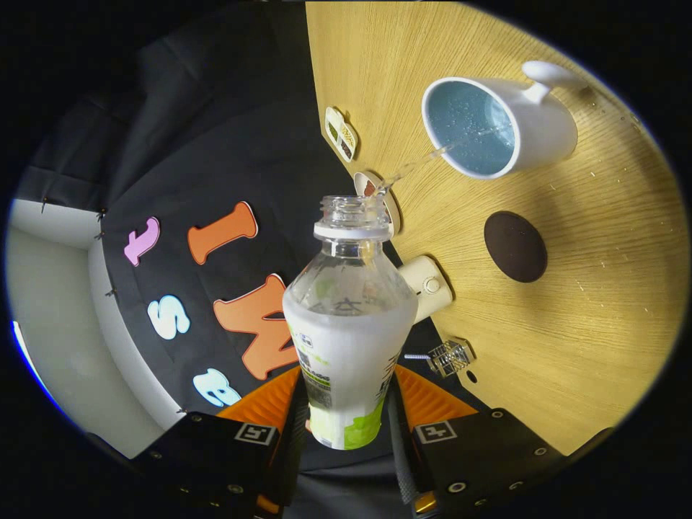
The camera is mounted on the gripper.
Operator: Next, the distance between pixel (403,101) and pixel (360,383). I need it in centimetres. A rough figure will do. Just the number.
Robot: 37
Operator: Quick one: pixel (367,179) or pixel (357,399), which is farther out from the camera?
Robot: pixel (367,179)
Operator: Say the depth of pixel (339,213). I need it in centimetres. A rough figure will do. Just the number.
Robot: 9
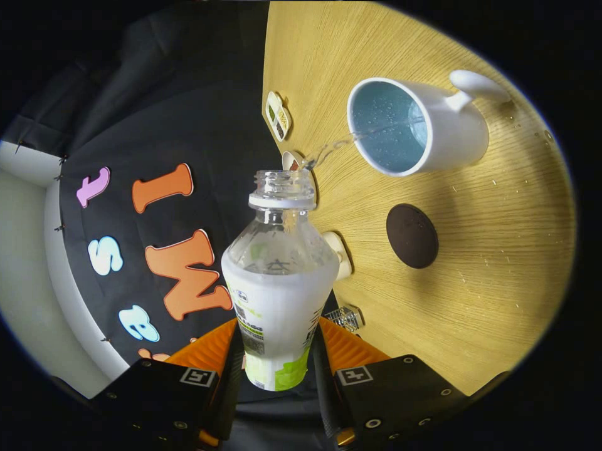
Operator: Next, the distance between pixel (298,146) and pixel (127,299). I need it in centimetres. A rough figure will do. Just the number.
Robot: 96
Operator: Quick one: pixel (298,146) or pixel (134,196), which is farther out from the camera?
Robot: pixel (134,196)
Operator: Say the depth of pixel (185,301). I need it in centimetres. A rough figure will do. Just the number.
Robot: 65
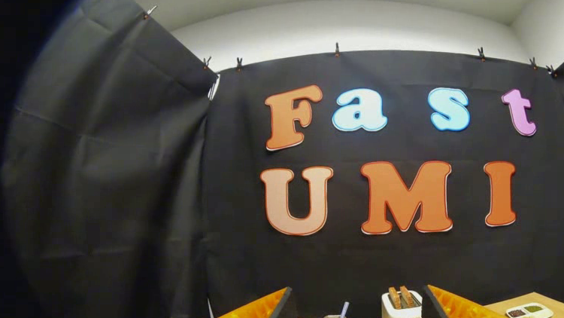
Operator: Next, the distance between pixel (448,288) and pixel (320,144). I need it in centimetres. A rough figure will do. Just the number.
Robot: 82
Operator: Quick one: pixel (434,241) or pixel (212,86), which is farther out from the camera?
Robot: pixel (212,86)
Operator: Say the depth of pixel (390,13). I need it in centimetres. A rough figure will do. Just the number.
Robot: 160
